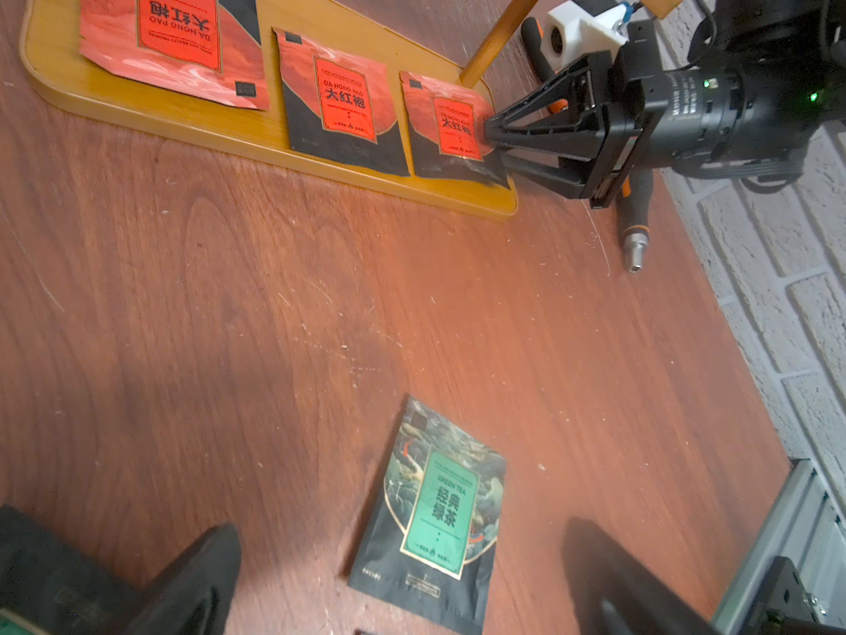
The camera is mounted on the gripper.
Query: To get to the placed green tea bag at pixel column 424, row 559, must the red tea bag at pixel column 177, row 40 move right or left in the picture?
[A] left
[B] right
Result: [B] right
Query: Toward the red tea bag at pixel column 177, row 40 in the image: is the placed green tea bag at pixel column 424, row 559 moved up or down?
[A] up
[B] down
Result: [A] up
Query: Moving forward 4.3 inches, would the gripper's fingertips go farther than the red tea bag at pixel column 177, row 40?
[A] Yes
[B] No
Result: [B] No
